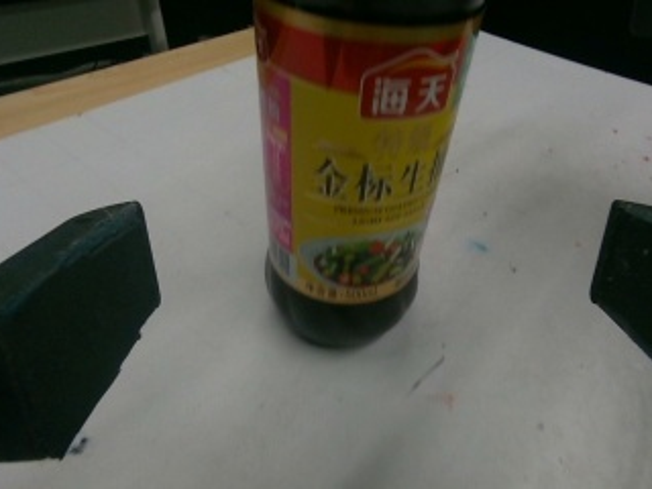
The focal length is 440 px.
<question>From this vantage point, how far off is point [125, 310], in centimetres?</question>
<answer>8cm</answer>
<question>What distance is point [178, 457] from the camera at, in centimetres?</question>
<answer>15cm</answer>
<question>Compute the depth of point [549, 369] in camera coordinates. Answer in centimetres.</question>
<answer>18cm</answer>
<question>For this image, determine the depth of point [13, 164]. Answer in centimetres.</question>
<answer>27cm</answer>
<question>Which object has the greater depth, point [343, 135] or point [322, 377]?</question>
<answer>point [322, 377]</answer>
